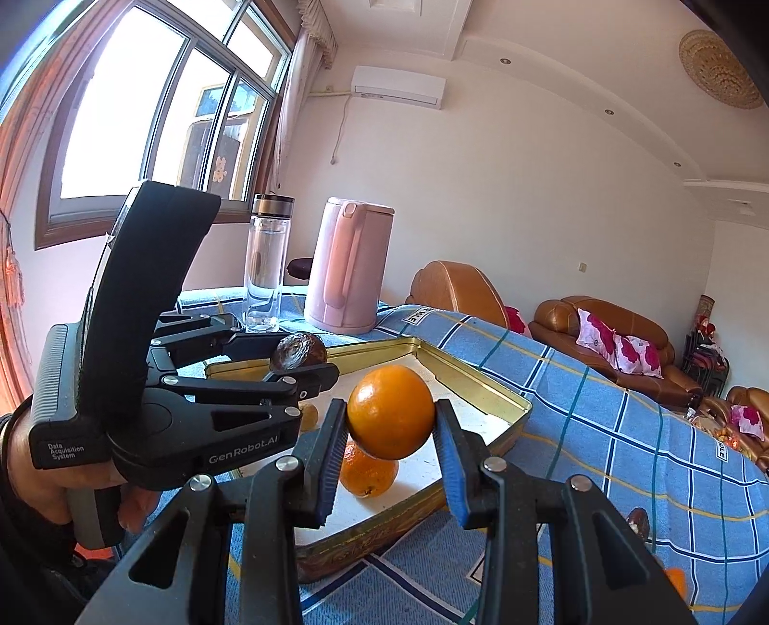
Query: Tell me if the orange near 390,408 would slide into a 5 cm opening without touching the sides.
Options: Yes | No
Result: Yes
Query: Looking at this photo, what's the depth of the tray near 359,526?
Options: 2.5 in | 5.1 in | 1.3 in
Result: 5.1 in
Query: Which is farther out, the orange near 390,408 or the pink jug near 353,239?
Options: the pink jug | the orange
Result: the pink jug
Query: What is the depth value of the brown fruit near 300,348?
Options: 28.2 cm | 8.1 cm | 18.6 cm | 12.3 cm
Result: 18.6 cm
